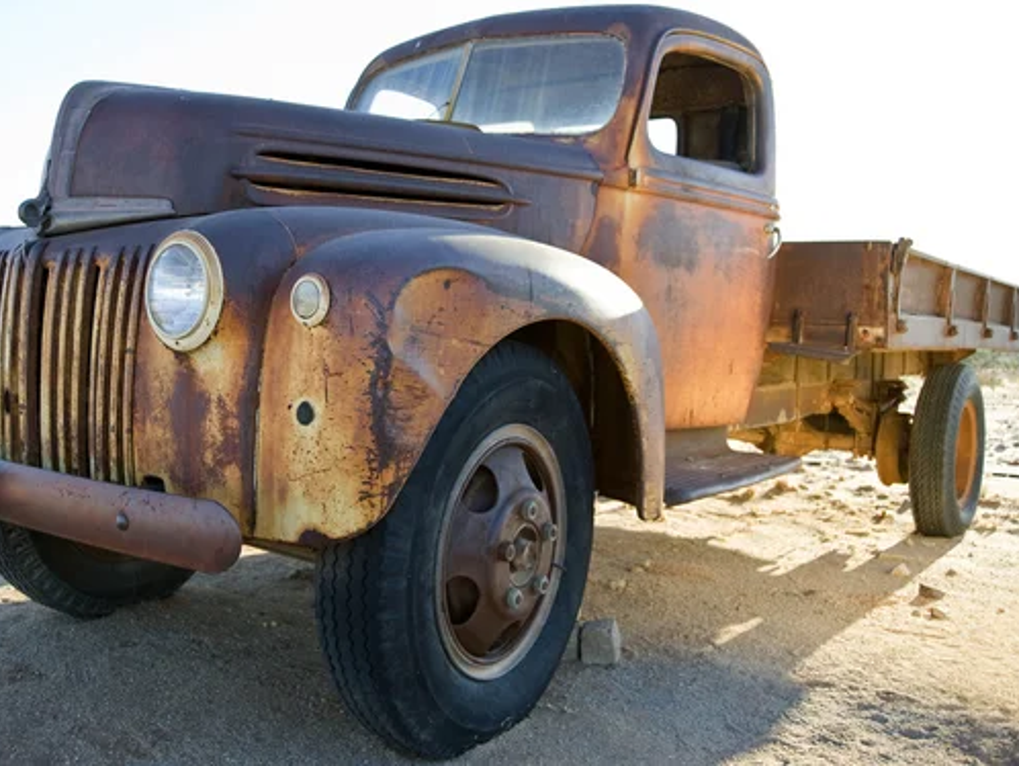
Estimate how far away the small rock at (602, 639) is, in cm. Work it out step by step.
Endpoints: (601, 618), (601, 666)
True size ≈ 14.9 cm
Apparent size = 666 - 618 = 48 px
Focal length ≈ 1040 px
Distance = focal length × true size / apparent size = 1040 × 14.9 / 48 = 322.8 cm
